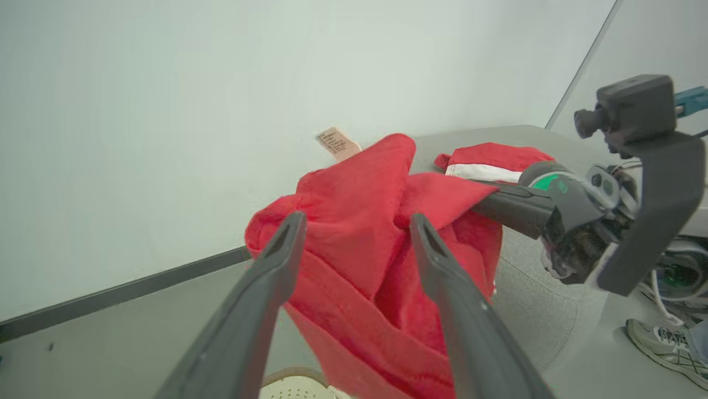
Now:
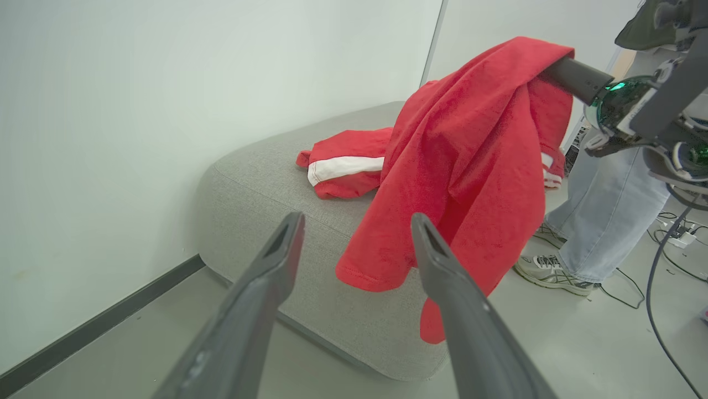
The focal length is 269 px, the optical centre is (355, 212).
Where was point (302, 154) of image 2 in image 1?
[441, 156]
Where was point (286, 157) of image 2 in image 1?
[423, 156]
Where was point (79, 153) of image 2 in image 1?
[282, 122]
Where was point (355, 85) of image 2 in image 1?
[492, 104]
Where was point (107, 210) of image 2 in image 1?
[282, 167]
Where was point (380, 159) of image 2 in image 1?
[518, 174]
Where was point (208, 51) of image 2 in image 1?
[384, 60]
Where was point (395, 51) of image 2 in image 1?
[541, 76]
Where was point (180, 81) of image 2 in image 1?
[358, 81]
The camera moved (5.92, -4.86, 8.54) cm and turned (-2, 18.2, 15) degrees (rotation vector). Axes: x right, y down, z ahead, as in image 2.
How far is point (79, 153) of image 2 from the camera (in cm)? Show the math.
Same point in image 1: (282, 122)
Lens distortion: too large to triangulate
Depth by eye: about 38.3 cm
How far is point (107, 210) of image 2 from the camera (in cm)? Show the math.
Same point in image 1: (282, 167)
Lens distortion: too large to triangulate
Depth by eye: about 45.4 cm
